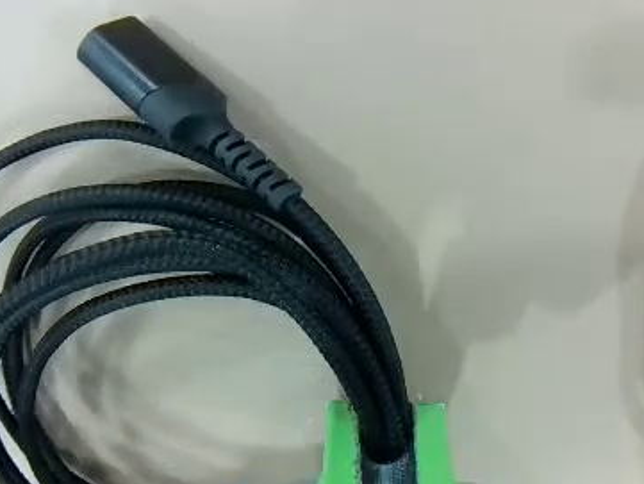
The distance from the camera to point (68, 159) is 151 millimeters.
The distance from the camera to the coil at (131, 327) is 165 millimeters.
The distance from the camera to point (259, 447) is 173 millimeters.
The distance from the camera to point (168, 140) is 131 millimeters.
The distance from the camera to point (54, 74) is 145 millimeters.
